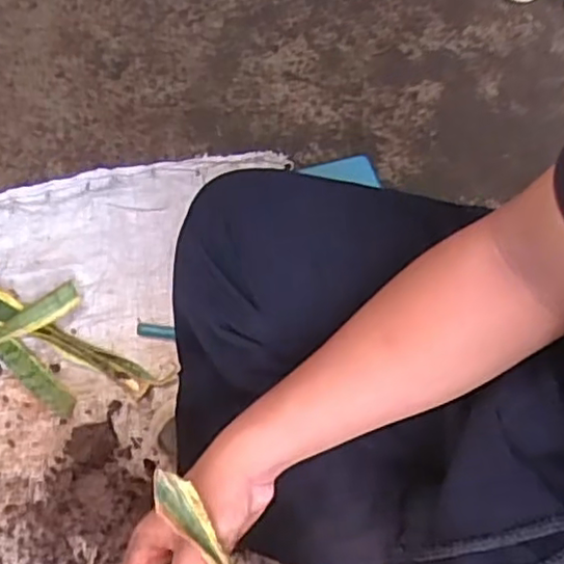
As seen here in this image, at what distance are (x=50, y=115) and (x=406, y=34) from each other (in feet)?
1.733

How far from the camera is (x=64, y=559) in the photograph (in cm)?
64.2

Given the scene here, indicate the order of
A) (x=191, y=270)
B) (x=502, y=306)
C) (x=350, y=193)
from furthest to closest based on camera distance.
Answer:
(x=350, y=193)
(x=191, y=270)
(x=502, y=306)

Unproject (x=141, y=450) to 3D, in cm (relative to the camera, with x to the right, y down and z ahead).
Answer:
(-14.3, 16.8, 68.4)

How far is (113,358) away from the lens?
2.343 feet

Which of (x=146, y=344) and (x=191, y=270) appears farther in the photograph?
(x=146, y=344)

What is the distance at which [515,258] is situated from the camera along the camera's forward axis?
1.386 ft

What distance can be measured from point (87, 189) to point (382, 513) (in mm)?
501

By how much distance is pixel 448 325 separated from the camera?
0.448 metres

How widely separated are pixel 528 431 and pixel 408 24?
699mm

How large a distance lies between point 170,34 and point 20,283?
16.69 inches

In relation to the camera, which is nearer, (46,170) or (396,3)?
(46,170)

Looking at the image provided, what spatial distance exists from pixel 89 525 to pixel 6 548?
3.69 inches

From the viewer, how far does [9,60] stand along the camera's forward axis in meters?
0.861

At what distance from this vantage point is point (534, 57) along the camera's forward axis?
97.7 cm

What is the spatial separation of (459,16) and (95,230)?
2.101 feet

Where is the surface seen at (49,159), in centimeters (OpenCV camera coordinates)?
(-29.8, -15.7, 81.8)

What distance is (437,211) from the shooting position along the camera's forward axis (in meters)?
0.577

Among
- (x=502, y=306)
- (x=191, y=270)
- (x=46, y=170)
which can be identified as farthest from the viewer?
(x=46, y=170)

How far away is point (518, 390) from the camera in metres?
0.487

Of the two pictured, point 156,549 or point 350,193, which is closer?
point 156,549

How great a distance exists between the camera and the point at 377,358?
0.461 meters

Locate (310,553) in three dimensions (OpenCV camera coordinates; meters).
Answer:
(0.020, 0.216, 0.570)
